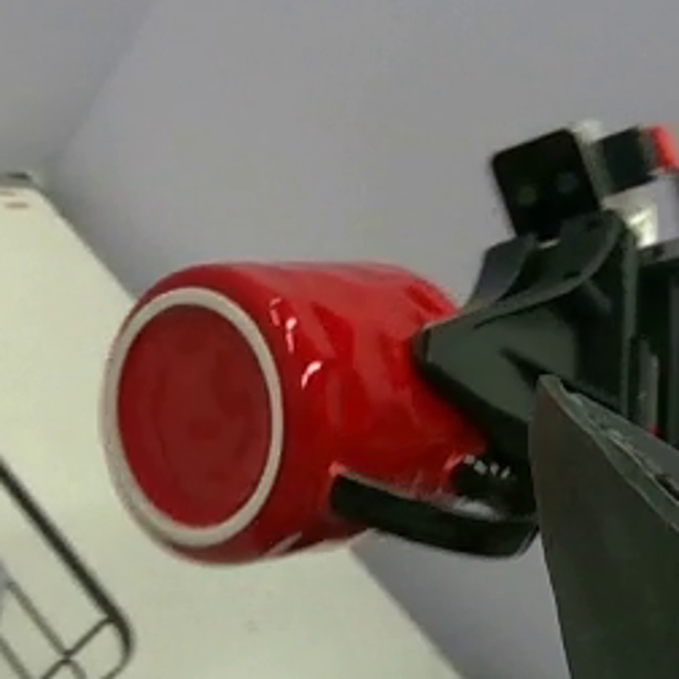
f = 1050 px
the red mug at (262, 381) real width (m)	0.092
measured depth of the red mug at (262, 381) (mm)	269
